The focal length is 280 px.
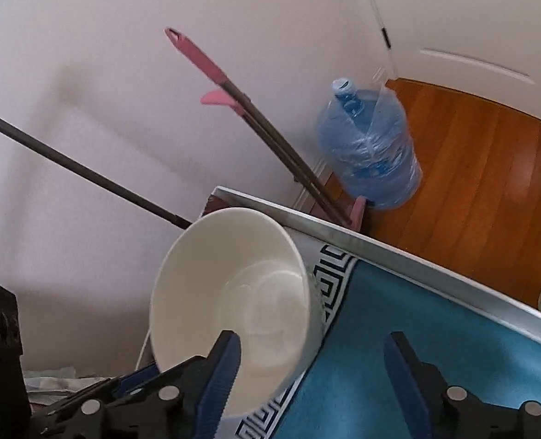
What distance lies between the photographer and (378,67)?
1.035m

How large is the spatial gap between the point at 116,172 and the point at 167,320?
483 mm

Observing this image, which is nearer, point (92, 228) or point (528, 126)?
point (92, 228)

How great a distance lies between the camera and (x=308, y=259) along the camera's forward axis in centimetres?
16.4

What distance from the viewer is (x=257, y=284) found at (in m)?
0.171

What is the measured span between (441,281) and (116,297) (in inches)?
27.39

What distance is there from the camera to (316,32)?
2.453 feet

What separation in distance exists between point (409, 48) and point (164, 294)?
1.239 meters

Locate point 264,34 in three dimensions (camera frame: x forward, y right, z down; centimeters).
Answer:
(64.0, -3.5, -49.8)

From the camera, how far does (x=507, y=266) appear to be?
609 mm

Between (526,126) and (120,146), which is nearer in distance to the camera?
(120,146)

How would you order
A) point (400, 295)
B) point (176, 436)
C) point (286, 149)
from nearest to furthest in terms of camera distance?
1. point (176, 436)
2. point (400, 295)
3. point (286, 149)

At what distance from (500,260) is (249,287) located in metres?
0.826

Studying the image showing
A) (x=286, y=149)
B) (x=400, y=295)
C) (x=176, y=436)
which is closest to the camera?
(x=176, y=436)

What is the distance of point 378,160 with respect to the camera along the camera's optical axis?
657 millimetres

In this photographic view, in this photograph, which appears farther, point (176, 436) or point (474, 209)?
point (474, 209)

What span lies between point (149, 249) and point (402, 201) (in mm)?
743

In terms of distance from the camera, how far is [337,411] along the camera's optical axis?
12.1 centimetres

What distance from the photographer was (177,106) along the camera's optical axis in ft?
1.876

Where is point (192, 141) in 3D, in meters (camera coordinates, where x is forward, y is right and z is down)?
(0.633, -0.184, -0.186)

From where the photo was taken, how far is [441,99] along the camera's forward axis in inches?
37.26

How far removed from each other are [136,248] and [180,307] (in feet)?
1.722

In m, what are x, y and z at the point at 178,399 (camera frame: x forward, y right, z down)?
(0.067, -0.029, 0.050)
